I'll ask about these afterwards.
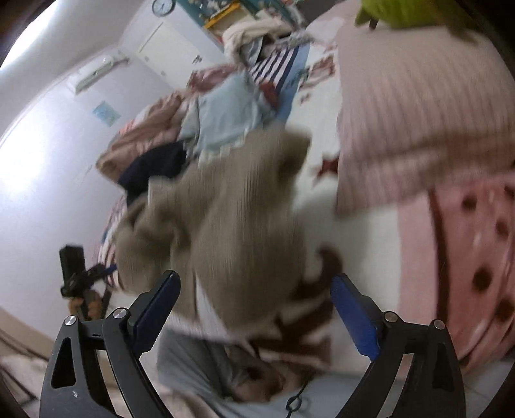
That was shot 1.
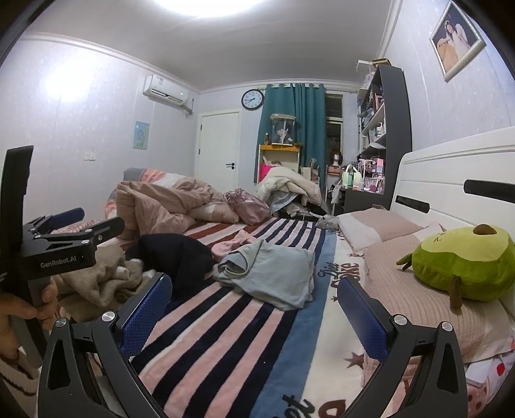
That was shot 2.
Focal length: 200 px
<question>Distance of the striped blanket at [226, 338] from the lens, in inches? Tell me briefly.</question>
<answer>Looks like 14.0 inches.</answer>
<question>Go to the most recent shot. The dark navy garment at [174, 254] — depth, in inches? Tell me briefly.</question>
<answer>Roughly 20.2 inches from the viewpoint.</answer>
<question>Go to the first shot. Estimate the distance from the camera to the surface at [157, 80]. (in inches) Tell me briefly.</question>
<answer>Maybe 101.5 inches.</answer>
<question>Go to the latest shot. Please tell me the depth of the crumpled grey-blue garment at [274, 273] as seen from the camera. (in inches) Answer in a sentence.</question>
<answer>That's 20.6 inches.</answer>
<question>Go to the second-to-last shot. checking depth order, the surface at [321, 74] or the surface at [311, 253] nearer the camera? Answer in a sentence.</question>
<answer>The surface at [311, 253] is in front.</answer>
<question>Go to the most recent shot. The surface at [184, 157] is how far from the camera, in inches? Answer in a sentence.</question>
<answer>I'd say 131.3 inches.</answer>
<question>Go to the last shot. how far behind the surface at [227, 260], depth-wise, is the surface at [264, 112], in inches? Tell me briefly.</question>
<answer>Roughly 93.6 inches.</answer>
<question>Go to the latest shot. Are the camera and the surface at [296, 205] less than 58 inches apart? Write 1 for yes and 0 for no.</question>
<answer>0</answer>
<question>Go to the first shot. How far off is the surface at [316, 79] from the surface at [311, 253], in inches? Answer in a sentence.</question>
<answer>I get 16.8 inches.</answer>
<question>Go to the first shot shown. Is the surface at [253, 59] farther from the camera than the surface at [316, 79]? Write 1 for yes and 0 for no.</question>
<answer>1</answer>
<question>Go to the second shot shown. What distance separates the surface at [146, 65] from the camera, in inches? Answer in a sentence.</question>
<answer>Its depth is about 76.1 inches.</answer>
